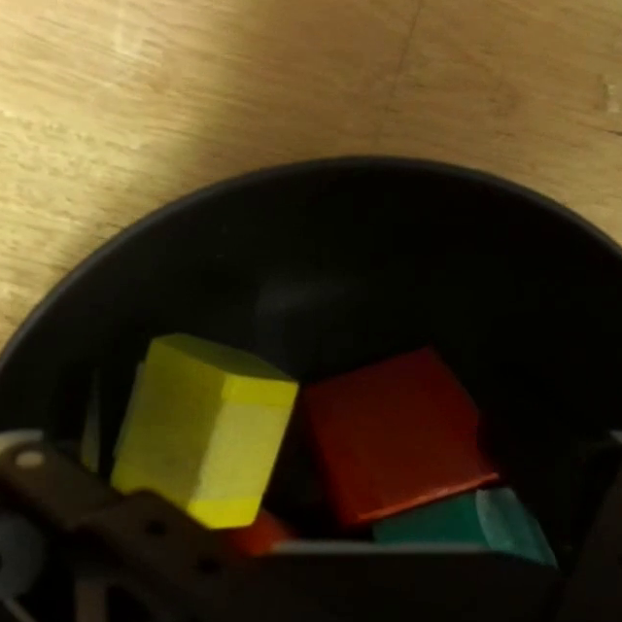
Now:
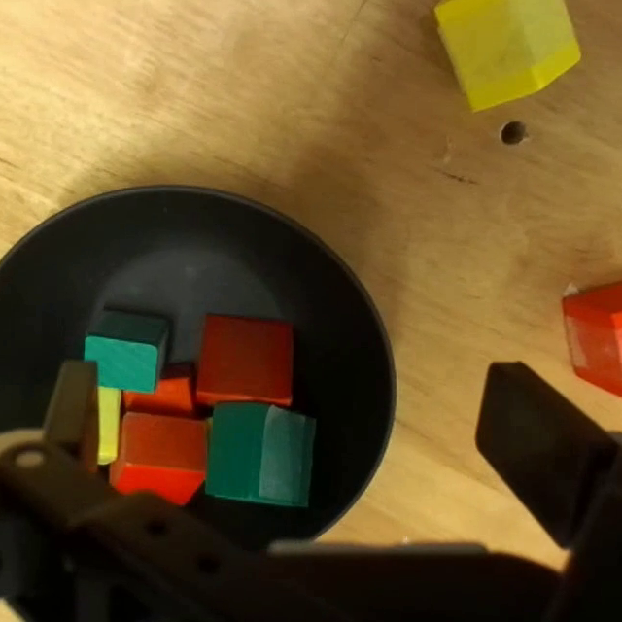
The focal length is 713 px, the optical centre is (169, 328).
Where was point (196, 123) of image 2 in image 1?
[240, 125]
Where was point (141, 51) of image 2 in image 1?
[137, 29]
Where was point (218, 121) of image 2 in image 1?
[272, 116]
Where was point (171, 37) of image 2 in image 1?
[181, 1]
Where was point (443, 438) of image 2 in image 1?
out of view
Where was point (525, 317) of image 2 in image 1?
out of view
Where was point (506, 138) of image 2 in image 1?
out of view
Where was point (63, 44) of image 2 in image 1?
[14, 39]
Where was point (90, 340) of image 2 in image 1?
hidden
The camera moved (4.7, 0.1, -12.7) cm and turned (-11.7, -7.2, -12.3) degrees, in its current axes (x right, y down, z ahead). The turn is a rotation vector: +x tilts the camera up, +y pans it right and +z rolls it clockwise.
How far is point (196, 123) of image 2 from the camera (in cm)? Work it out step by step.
Match in image 1: (240, 125)
Lens distortion: small
Without the rotation = (240, 125) rotated by (11.7, 7.2, 12.3) degrees = (405, -18)
Parallax in x = 405 − 196 = 209 px
Pixels from centre = 405 − 169 = 236 px
Depth = (focal length × move right − pixels from centre × move ahead) / parallax = (713 × 4.7 − 236 × (-12.7)) / 209 = (3351.1 − (-2997.2)) / 209 = 6348.3 / 209 = 30.4 cm
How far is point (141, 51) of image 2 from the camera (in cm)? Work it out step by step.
Match in image 1: (137, 29)
Lens distortion: small
Without the rotation = (137, 29) rotated by (11.7, 7.2, 12.3) degrees = (318, -153)
Parallax in y = -153 − 51 = -204 px
Pixels from centre = -153 − 328 = -481 px
Depth = (focal length × move down − pixels from centre × move ahead) / parallax = (713 × 0.1 − (-481) × (-12.7)) / (-204) = (71.3 − 6108.7) / (-204) = -6037.4 / (-204) = 29.6 cm
